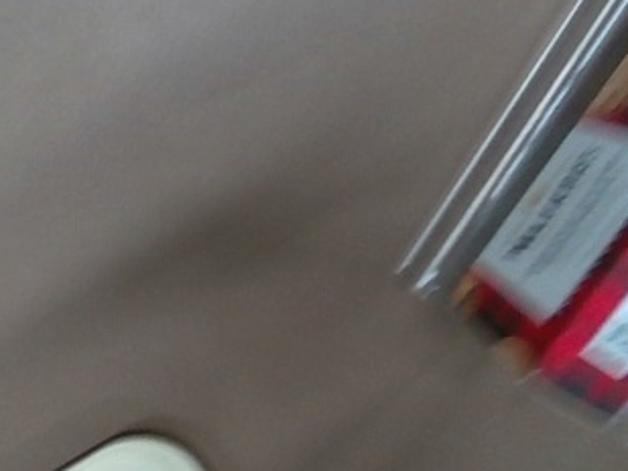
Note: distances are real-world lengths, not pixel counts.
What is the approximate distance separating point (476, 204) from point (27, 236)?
215mm

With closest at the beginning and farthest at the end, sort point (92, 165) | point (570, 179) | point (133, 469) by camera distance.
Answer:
1. point (570, 179)
2. point (92, 165)
3. point (133, 469)

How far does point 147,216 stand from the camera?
368 millimetres

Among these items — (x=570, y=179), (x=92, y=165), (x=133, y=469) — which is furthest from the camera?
(x=133, y=469)

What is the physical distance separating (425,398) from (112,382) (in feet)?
0.521

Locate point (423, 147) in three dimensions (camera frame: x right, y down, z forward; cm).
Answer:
(5.0, -4.2, 37.9)

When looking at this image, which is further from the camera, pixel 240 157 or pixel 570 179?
pixel 240 157

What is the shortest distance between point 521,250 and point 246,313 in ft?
0.434

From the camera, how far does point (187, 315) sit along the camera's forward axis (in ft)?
1.257

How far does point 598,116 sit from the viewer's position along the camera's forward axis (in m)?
0.341

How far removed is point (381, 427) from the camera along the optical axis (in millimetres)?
412

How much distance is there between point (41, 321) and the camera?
37.3 cm

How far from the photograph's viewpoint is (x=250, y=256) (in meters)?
0.380

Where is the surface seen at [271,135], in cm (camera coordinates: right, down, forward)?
(-2.1, -4.7, 36.7)

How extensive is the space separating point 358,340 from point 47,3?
0.720 ft

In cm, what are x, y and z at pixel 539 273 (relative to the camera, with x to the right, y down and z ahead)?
(8.4, 1.4, 31.4)

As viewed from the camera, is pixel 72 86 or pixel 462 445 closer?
pixel 72 86

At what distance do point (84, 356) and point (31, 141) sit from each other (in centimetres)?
11.0

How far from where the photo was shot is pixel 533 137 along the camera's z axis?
0.378m

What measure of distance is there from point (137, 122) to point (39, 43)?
5.7 centimetres

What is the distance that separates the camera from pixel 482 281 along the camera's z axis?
346 millimetres

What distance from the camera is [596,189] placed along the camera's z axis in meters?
0.313

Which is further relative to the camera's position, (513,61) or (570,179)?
(513,61)
